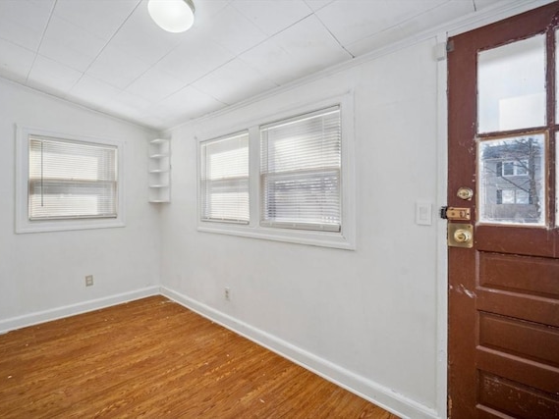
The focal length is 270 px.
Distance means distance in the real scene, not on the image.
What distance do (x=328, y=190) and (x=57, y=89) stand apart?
10.1 ft

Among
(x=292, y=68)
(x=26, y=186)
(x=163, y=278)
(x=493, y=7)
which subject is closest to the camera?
(x=493, y=7)

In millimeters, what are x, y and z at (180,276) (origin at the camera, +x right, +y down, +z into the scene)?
(-1329, 889, 3574)

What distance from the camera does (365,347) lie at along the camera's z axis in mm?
1897

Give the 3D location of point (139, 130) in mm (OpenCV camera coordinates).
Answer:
(-1960, -1105, 3704)

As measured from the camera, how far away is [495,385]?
145 centimetres

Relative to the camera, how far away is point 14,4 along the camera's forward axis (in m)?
1.72

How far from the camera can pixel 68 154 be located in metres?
3.15

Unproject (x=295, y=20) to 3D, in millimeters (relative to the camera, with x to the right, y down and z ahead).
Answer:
(89, -1131, 1631)

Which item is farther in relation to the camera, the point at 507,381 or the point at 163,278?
the point at 163,278

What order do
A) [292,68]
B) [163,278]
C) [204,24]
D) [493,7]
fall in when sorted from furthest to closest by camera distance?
[163,278]
[292,68]
[204,24]
[493,7]

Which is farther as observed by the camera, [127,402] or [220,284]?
[220,284]

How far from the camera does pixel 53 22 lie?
1.85 meters

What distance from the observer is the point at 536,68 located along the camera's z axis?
1359 mm

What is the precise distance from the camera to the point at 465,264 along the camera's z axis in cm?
153

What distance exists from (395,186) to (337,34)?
1.01 m

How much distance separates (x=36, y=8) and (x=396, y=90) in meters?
2.42

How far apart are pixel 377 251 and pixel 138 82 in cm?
261

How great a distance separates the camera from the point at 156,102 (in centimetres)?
293

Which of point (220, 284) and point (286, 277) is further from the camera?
point (220, 284)

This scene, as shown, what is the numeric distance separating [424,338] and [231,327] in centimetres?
186

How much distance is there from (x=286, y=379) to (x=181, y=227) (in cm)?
227

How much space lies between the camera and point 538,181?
4.43 feet
